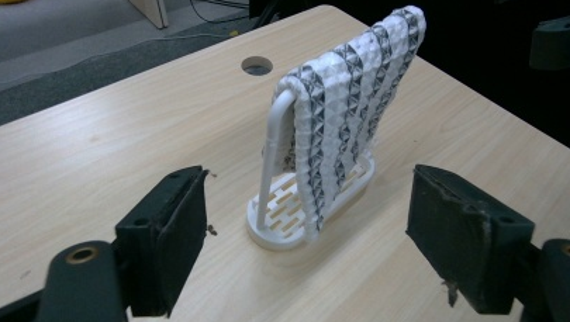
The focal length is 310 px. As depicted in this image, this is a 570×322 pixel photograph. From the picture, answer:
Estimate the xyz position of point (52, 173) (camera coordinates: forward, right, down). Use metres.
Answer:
(0.334, -0.258, 0.014)

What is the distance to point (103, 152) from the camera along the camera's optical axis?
0.356 metres

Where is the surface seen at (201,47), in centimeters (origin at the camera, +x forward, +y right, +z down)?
(149.9, -41.0, -56.4)

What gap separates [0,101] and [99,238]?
4.349 ft

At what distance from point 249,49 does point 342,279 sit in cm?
37.9

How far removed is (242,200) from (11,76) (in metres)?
1.505

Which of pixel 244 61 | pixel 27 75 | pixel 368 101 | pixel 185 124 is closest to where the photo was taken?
pixel 368 101

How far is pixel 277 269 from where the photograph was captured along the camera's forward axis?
0.963 feet

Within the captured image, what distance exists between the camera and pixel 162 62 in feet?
4.623

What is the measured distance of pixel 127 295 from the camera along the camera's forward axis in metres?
0.066

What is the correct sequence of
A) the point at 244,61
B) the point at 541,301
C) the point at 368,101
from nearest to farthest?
the point at 541,301 → the point at 368,101 → the point at 244,61

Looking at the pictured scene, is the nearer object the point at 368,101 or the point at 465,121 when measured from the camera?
the point at 368,101

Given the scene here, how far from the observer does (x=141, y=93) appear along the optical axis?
42.0 centimetres

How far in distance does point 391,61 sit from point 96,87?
4.606 feet

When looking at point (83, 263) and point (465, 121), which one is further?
point (465, 121)

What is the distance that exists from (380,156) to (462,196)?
12.75 inches

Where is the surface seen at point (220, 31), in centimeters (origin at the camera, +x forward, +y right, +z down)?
(158.1, -33.7, -67.5)

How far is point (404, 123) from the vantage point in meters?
0.427

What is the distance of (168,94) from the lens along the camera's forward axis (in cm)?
42.2

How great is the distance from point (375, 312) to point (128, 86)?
416 mm

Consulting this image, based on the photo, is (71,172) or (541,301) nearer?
(541,301)

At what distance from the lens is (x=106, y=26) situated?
5.058 ft

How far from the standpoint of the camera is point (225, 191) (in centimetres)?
34.0
